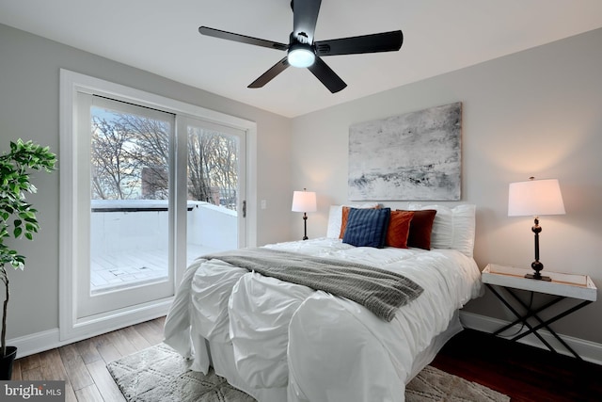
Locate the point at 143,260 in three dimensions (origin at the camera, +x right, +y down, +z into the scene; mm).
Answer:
(-1654, 622, 2904)

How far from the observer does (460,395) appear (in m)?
1.66

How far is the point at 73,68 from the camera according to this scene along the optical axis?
2.34 meters

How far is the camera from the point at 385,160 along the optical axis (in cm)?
315

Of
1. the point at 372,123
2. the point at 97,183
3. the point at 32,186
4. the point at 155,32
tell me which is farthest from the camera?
the point at 372,123

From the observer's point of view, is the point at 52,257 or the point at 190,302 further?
the point at 52,257

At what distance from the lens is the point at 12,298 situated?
2080 mm

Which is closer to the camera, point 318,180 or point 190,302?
point 190,302

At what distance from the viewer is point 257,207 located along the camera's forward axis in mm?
3787

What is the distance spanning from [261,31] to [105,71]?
1509mm

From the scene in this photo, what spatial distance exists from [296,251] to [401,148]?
1.71m

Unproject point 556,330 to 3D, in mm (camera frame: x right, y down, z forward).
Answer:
(2027, 1030, 2195)

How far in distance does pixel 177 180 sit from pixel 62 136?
3.36 feet

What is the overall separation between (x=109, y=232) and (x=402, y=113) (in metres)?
3.24

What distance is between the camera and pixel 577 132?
2.13 m

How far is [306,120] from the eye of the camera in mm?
4039

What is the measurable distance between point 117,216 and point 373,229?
2491 millimetres

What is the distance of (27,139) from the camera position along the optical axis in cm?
213

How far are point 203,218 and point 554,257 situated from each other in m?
3.41

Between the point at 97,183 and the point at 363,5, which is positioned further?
the point at 97,183

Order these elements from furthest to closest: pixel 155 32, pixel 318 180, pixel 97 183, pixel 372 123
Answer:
pixel 318 180, pixel 372 123, pixel 97 183, pixel 155 32

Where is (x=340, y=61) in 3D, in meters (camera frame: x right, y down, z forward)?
(0.37, -1.27, 2.53)

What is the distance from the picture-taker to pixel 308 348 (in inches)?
43.6
